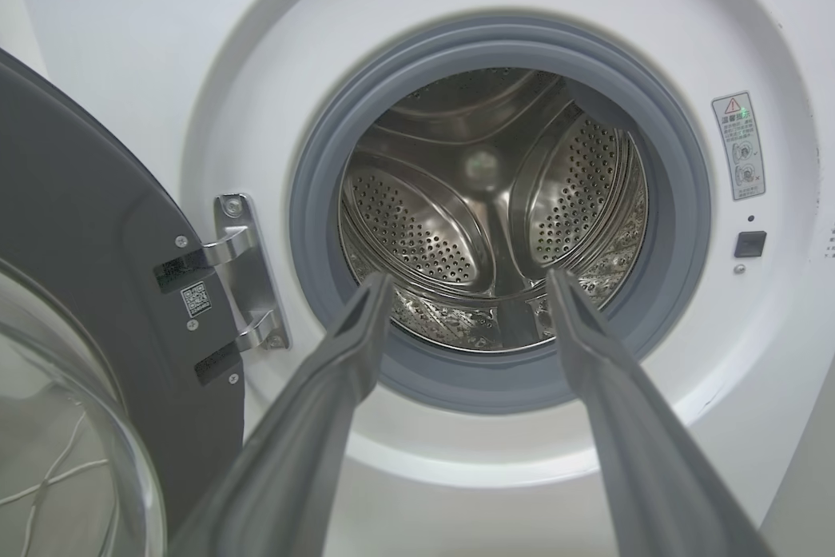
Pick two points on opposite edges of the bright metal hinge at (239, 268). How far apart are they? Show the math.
Physical span ≈ 12.4 cm
Edge pixels: (220, 196), (260, 346)
Apparent span = √((260 − 220)² + (346 − 196)²) = 155 px
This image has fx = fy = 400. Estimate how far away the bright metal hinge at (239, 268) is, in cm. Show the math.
Depth = focal length × physical span ÷ apparent span = 400 × 12.4 ÷ 155 = 32.0 cm
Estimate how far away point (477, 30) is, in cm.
25.8
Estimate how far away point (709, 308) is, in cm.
35.1
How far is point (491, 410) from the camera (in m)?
0.394
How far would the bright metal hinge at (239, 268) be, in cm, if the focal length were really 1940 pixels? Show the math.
Depth = focal length × physical span ÷ apparent span = 1940 × 12.4 ÷ 155 = 155.2 cm
